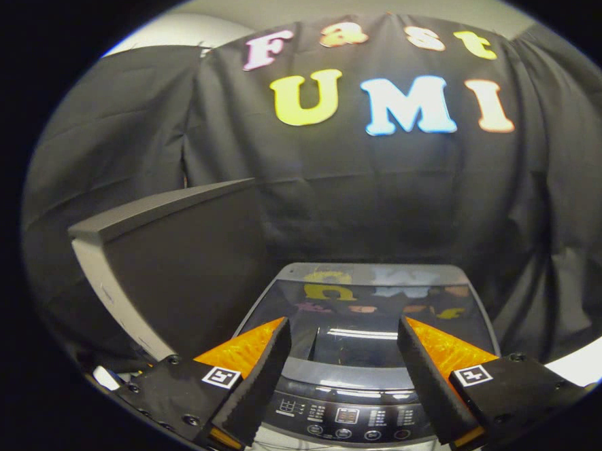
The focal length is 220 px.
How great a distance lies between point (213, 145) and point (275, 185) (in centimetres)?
39.4

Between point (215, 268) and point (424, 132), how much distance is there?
0.841 metres

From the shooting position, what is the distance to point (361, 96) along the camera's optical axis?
743mm

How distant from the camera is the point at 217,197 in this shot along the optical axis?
31.9 centimetres

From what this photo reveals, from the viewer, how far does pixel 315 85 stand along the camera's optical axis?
79.9cm

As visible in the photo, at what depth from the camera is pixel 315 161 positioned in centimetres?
89.2

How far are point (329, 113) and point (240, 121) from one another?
41.3 centimetres

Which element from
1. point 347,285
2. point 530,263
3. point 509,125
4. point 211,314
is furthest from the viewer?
point 530,263

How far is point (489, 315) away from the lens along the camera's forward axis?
2.368ft

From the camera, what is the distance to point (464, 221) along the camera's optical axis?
71.4 centimetres

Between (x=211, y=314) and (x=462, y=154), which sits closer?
(x=211, y=314)

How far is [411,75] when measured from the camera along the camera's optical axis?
62.0 cm

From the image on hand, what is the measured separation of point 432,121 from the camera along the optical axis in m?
0.654

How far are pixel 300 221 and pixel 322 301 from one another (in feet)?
2.040

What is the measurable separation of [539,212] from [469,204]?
332mm

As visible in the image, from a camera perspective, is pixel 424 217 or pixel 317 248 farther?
pixel 317 248

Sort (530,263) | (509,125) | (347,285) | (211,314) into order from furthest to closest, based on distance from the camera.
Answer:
(530,263), (509,125), (347,285), (211,314)

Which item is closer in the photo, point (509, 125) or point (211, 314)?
point (211, 314)

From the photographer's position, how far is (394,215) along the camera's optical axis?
0.826 metres

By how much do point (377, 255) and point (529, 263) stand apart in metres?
0.741

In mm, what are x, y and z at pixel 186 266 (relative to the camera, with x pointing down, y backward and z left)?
(57, -259, 152)

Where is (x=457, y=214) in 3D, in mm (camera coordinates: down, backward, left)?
(-56, -718, -606)

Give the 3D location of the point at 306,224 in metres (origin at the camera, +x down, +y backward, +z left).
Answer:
(-0.005, -0.964, -0.023)
